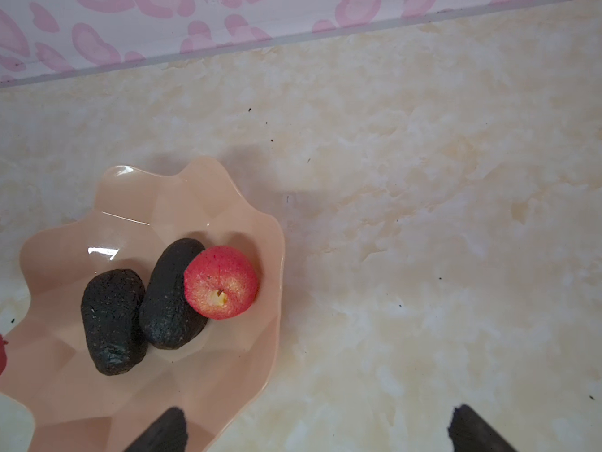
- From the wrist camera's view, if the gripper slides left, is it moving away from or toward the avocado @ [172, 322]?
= toward
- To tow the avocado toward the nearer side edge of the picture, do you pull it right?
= no
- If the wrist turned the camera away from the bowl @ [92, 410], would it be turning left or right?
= right
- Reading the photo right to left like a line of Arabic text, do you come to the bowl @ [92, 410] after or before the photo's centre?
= after
